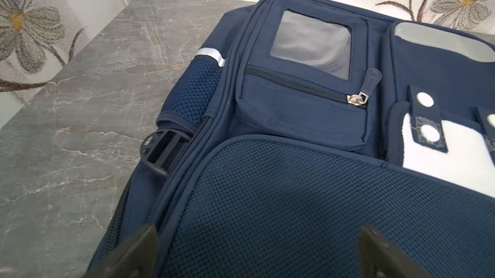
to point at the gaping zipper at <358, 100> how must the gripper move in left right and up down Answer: right by 3.7 inches, then up by 0.8 inches
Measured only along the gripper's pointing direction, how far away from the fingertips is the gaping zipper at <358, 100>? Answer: 4.3 inches
